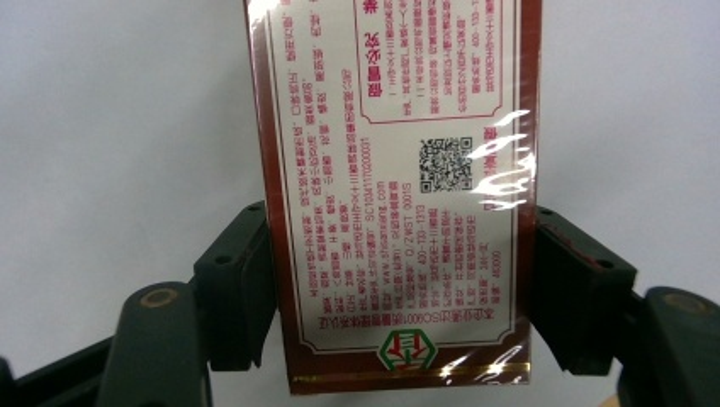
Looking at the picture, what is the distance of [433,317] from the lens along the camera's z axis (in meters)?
0.086

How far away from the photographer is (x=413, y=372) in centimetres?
8.8

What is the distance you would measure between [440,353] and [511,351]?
16 mm

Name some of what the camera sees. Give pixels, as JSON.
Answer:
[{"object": "small flat box", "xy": [394, 194]}]

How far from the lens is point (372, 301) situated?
0.085m

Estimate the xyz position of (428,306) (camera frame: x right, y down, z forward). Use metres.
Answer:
(0.016, 0.024, 0.086)

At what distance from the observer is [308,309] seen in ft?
0.279

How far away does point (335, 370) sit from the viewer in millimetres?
88

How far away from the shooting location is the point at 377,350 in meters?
0.087

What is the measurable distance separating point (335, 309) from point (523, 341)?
0.145 ft

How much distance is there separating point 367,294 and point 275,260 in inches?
0.88

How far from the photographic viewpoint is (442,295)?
0.085m

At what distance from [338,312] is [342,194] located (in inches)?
1.10

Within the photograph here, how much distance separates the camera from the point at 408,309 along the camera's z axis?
8.6cm

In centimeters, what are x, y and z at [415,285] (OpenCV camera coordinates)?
(1.3, 1.9, 8.5)
